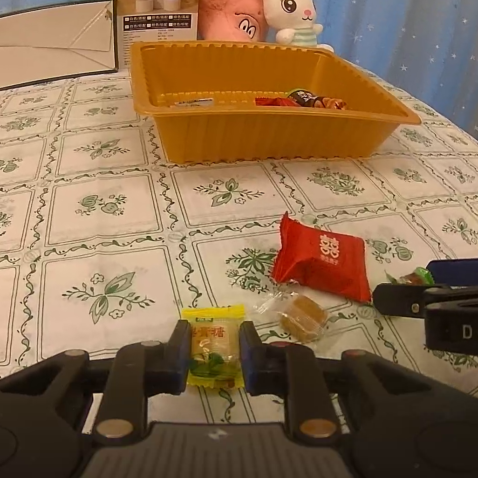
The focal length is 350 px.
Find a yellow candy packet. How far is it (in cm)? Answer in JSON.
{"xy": [214, 365], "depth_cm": 13.6}
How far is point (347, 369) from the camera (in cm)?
8.6
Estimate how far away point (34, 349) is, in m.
0.17
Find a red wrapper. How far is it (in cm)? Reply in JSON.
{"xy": [315, 257], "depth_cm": 19.7}
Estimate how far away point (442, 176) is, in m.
0.34
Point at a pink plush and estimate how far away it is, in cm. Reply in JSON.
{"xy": [232, 13], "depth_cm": 50.4}
